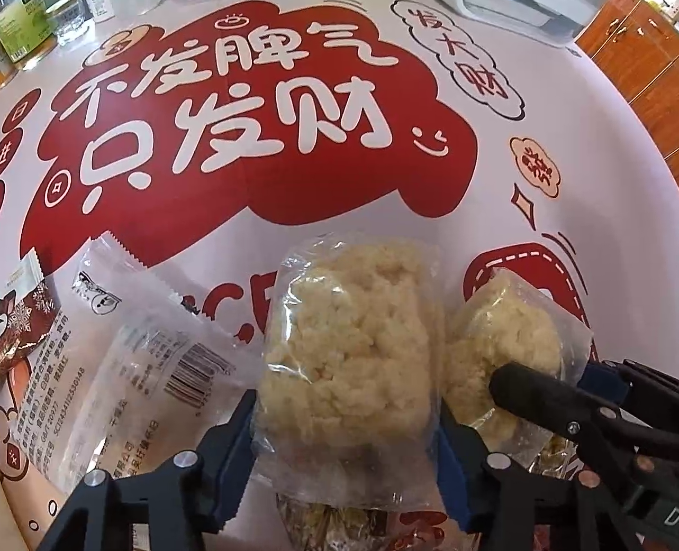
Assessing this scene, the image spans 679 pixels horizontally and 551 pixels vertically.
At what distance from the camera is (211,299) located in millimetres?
144

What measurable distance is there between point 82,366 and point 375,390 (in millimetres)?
103

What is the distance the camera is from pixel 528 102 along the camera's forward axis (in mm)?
240

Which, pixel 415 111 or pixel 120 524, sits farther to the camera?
pixel 415 111

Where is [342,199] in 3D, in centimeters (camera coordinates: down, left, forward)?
(-4.1, -0.2, 17.1)

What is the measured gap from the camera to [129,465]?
81mm

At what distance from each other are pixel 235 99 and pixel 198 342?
0.537 feet

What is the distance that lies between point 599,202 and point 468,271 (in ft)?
0.580

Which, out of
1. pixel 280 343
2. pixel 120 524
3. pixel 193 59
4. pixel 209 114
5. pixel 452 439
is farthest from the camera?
pixel 193 59

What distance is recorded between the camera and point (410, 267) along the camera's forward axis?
12.4 centimetres

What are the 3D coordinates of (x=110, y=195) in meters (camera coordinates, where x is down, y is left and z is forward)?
(-0.052, 0.135, 0.155)

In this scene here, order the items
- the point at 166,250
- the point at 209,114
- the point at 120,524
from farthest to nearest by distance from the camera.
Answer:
the point at 209,114, the point at 166,250, the point at 120,524

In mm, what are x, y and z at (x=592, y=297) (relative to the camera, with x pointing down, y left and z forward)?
(9, -178, 179)

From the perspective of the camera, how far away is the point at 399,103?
204 mm

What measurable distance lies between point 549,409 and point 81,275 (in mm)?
185

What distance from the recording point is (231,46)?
210mm

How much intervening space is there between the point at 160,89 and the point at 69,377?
0.206m

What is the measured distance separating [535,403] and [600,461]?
3.4 centimetres

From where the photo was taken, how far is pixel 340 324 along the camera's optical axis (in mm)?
104

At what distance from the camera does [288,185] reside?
0.169 m

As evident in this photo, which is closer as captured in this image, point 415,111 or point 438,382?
point 438,382

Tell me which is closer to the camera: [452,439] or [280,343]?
[452,439]

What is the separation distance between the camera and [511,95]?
23.7cm
